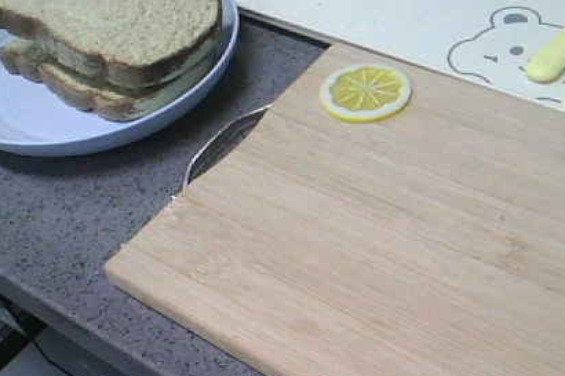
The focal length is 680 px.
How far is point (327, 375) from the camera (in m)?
0.32
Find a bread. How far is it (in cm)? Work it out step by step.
Pixel: (130, 32)
Endpoints: (10, 32), (218, 32)
Span in the image = 218 − 10 = 208 px
Actual span ≈ 14.4 cm
Depth = focal length × actual span ÷ span in the image = 680 × 14.4 ÷ 208 = 47.1 cm
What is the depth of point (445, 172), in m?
0.39
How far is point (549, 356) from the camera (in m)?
0.32
